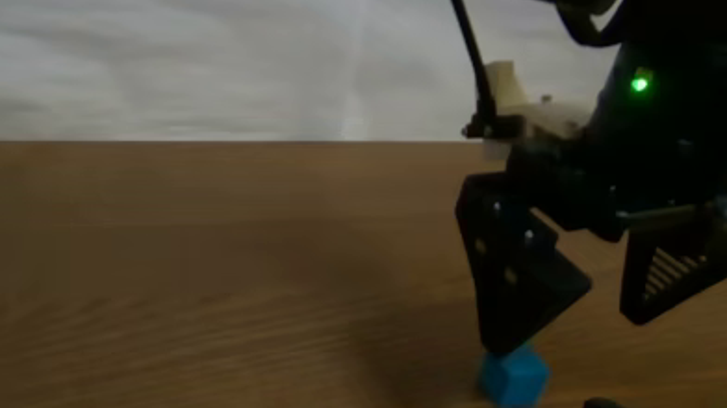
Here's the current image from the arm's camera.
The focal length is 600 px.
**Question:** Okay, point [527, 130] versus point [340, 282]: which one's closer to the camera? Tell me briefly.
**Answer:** Should be point [527, 130].

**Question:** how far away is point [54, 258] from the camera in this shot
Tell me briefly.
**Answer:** It's about 0.406 m away.

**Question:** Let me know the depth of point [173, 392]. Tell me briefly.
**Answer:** Estimated at 0.323 m.

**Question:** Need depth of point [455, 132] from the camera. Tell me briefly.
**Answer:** Looks like 0.736 m.

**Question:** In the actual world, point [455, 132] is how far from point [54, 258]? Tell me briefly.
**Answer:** ~0.481 m

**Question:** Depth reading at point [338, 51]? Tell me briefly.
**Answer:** Somewhere near 0.633 m.

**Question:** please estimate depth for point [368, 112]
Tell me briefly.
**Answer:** Approximately 0.681 m.

